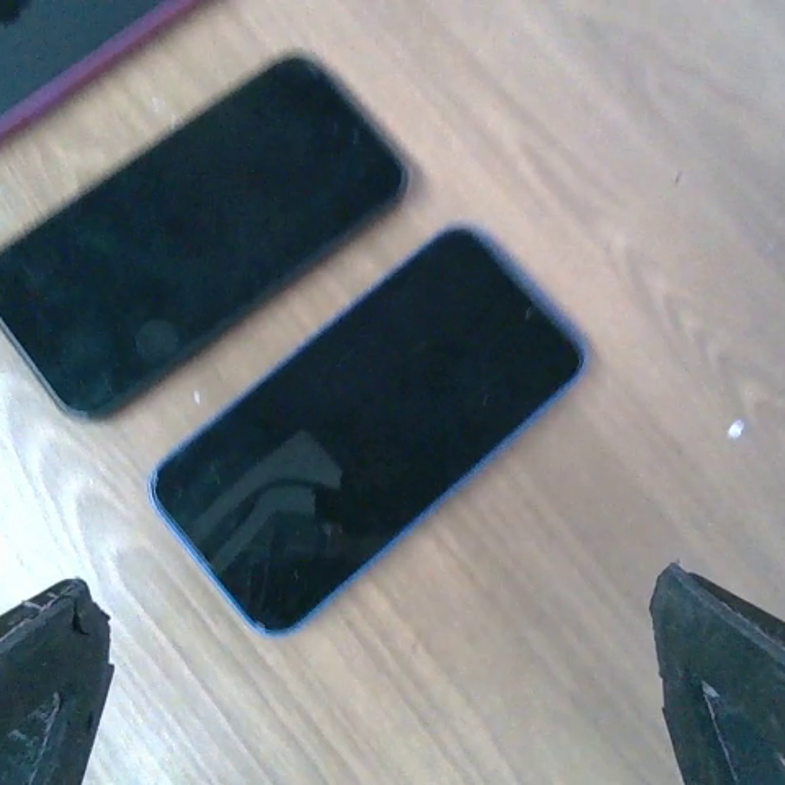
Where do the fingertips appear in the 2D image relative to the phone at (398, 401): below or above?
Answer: below
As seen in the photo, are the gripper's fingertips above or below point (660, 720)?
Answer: above
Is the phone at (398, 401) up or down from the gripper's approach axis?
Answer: down
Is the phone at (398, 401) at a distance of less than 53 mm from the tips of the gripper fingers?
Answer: no
